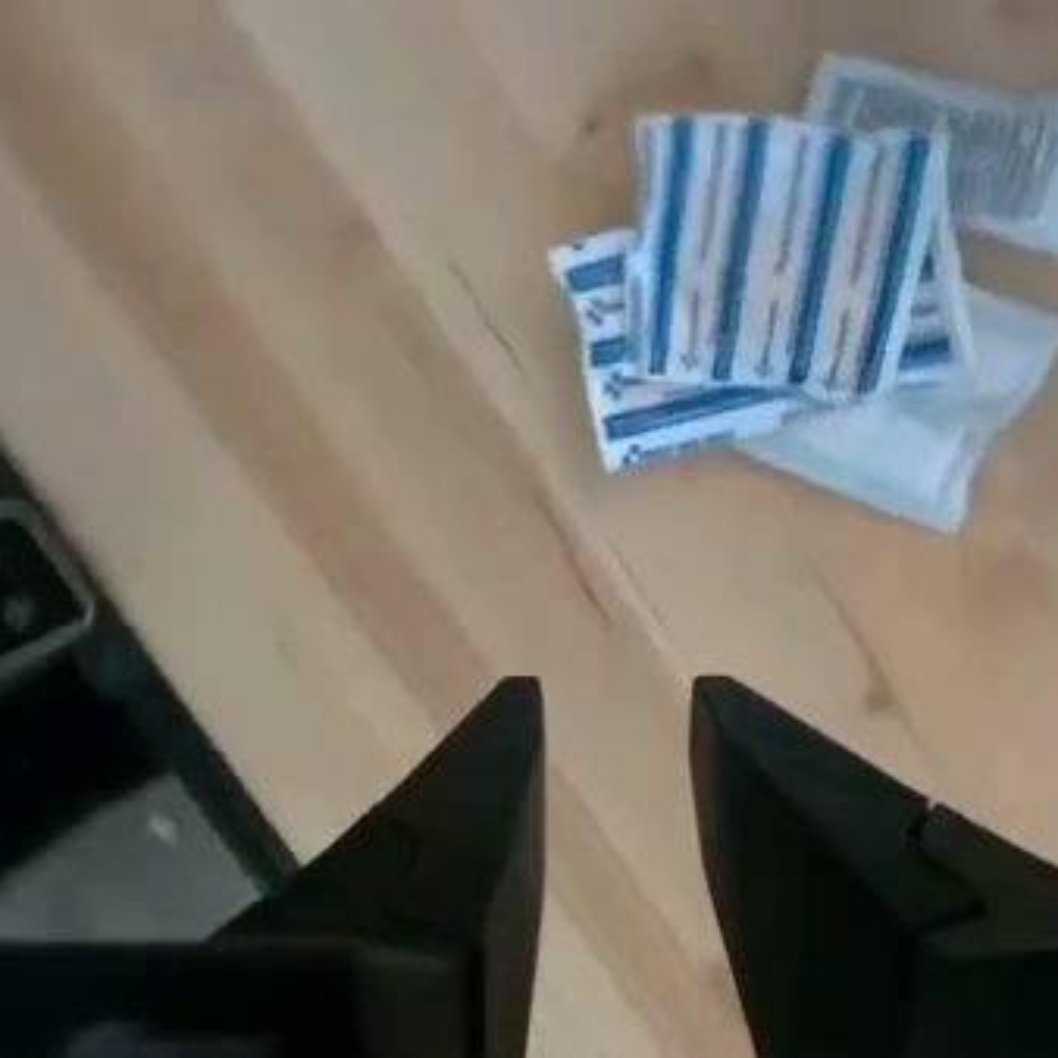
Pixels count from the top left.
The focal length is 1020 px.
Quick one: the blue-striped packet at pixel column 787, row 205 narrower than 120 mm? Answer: Yes
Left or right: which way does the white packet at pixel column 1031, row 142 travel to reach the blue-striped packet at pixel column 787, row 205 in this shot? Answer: left
